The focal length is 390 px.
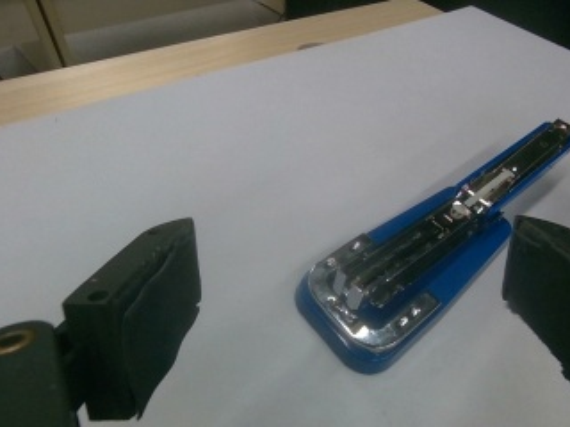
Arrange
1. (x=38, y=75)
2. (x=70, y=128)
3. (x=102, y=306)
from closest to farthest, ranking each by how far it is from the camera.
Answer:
(x=102, y=306) < (x=70, y=128) < (x=38, y=75)

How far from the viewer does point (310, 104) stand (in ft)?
1.033

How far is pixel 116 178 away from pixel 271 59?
0.622ft

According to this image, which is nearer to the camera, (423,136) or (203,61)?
(423,136)

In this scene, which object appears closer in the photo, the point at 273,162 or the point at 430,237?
the point at 430,237

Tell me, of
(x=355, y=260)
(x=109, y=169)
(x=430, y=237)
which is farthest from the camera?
(x=109, y=169)

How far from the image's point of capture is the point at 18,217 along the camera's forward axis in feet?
0.725

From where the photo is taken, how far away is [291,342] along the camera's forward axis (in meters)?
0.180

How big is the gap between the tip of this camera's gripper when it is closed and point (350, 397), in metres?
0.088

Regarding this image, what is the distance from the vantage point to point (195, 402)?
6.32 inches

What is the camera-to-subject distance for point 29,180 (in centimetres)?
24.0

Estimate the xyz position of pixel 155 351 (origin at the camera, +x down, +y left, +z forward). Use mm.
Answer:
(27, 25, 77)

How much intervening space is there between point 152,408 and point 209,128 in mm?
188

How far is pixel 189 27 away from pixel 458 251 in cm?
157.1

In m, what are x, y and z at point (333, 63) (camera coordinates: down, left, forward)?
(-0.143, -0.047, 0.364)

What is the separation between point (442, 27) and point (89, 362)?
0.501 m

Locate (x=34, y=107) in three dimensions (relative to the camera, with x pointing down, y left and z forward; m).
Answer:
(-0.085, 0.199, 0.323)

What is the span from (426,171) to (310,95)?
0.119 meters

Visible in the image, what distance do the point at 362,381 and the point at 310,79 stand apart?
0.259 metres

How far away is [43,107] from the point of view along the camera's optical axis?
324mm

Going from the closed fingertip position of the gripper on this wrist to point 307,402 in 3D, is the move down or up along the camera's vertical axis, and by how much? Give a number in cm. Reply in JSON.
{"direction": "down", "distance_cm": 7.2}

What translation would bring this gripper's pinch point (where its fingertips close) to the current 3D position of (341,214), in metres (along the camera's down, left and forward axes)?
(-0.007, -0.016, 0.122)

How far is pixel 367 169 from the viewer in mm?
264

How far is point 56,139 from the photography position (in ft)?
0.871

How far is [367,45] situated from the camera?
0.398 metres

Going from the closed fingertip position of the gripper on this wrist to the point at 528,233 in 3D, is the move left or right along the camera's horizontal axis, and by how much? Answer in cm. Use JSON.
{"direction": "right", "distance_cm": 3.7}

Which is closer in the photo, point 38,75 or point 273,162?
point 273,162
